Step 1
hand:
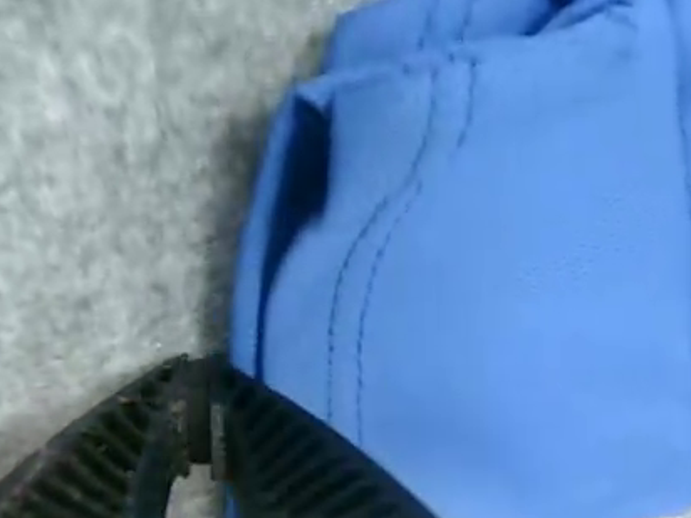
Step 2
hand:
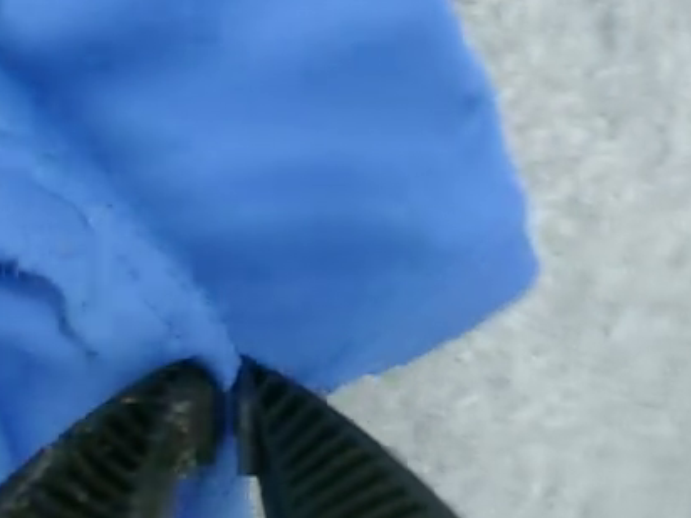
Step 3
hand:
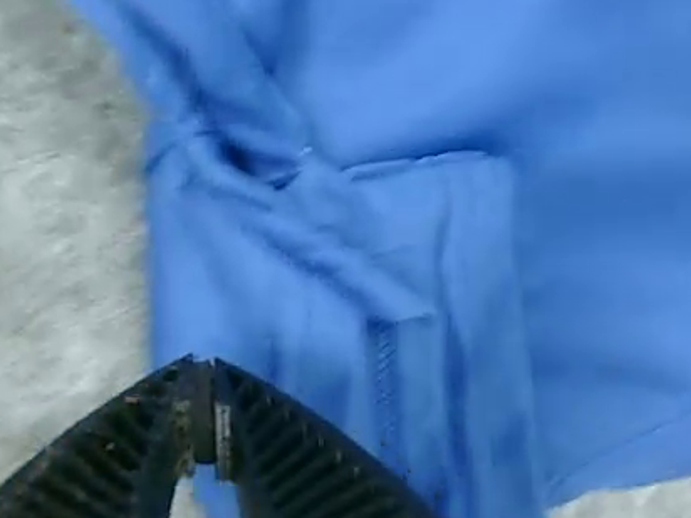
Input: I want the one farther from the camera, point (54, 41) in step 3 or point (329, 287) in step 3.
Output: point (329, 287) in step 3
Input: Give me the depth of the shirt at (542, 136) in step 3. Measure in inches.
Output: 6.7
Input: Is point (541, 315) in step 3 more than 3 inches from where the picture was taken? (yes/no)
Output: yes
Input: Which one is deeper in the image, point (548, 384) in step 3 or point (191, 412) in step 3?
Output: point (548, 384) in step 3
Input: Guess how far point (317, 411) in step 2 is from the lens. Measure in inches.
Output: 4.5
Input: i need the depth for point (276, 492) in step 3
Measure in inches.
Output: 3.9
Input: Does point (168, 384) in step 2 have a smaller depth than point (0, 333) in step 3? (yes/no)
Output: yes
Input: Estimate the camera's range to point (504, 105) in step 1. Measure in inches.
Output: 4.5
